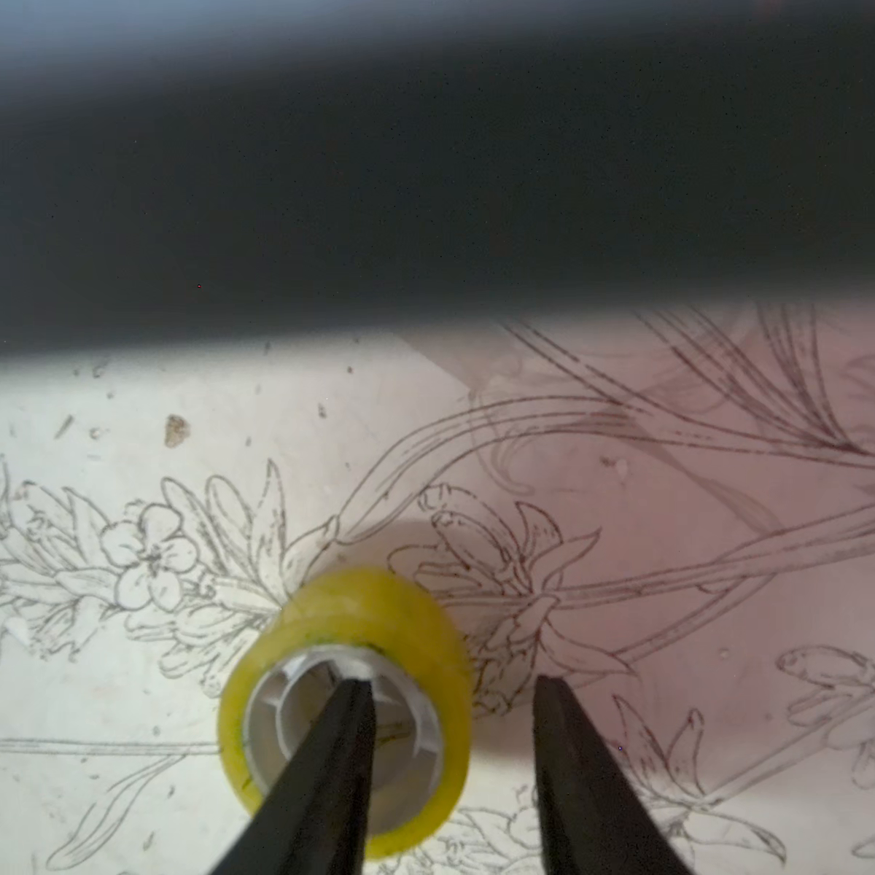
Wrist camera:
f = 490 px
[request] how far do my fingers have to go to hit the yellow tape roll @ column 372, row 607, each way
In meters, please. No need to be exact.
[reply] 0.02 m to the left, then 0.02 m up, then 0.00 m forward
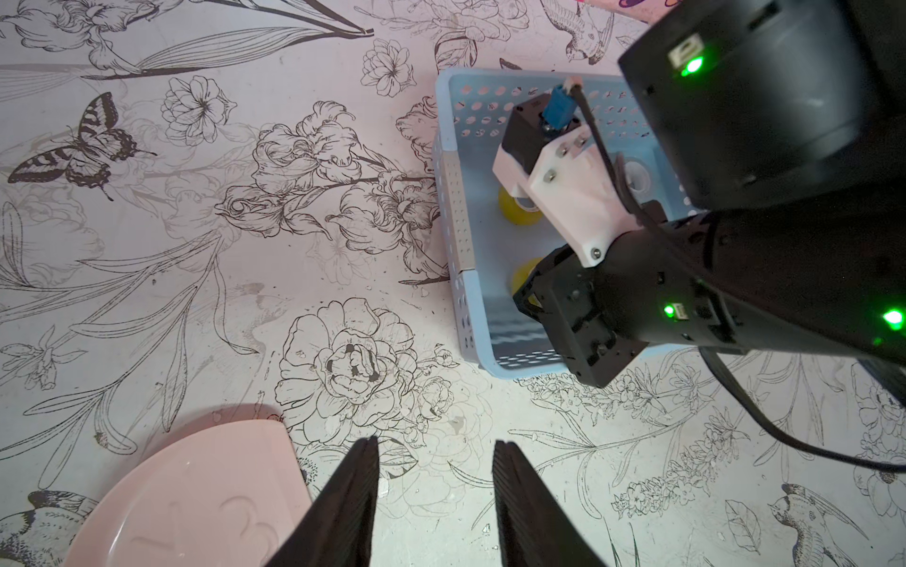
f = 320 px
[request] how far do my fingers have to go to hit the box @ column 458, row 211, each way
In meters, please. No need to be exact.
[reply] 0.01 m to the right, then 0.03 m up, then 0.14 m forward
